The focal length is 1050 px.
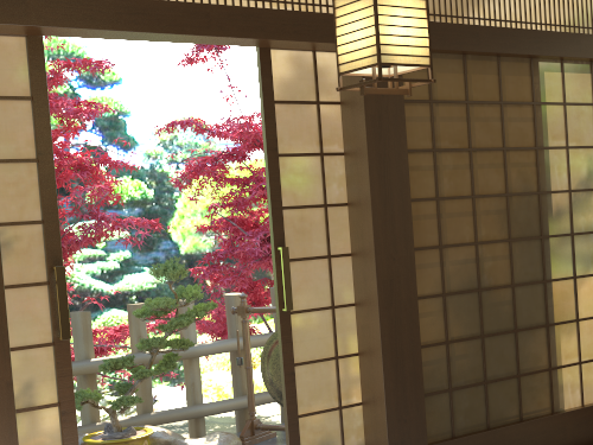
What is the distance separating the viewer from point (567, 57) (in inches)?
233

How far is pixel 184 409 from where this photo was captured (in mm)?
7454

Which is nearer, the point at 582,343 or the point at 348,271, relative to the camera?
the point at 348,271

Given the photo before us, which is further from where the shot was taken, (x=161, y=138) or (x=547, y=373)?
(x=161, y=138)

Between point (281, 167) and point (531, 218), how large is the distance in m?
1.60

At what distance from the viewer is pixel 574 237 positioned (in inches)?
236

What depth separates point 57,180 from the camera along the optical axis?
792cm

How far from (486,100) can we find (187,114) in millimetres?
6222

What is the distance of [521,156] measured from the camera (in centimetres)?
578

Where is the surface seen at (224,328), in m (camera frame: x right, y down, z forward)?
(-0.62, 0.91, 9.12)

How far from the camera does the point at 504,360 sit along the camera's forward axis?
5648 millimetres

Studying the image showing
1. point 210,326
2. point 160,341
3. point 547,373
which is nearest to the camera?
point 547,373

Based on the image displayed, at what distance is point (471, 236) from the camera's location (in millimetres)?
5547

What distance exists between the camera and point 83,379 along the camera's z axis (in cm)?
717

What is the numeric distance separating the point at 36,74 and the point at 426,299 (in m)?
2.21

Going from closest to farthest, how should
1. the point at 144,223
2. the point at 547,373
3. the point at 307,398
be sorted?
the point at 307,398, the point at 547,373, the point at 144,223

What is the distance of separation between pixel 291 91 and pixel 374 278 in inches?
38.4

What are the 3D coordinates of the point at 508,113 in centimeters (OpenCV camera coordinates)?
(116, -60, 574)

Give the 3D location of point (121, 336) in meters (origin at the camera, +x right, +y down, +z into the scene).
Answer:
(-1.34, 0.88, 8.18)

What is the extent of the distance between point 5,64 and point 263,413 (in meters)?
5.32

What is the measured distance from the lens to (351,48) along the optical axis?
11.1 ft

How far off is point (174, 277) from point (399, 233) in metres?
1.92
